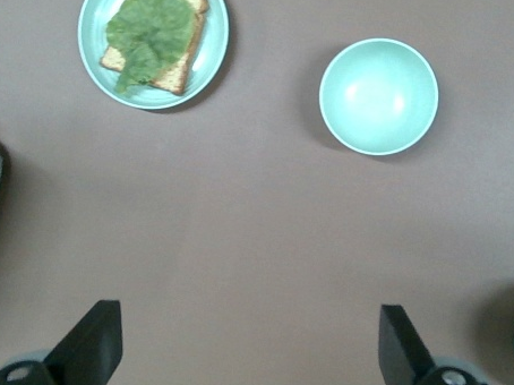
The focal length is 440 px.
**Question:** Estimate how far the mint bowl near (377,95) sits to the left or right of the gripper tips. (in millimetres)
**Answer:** right 133 mm

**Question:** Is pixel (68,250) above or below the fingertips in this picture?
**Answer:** above

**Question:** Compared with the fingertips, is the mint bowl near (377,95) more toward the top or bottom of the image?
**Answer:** top

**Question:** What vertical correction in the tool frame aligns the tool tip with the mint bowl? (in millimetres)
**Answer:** up 111 mm

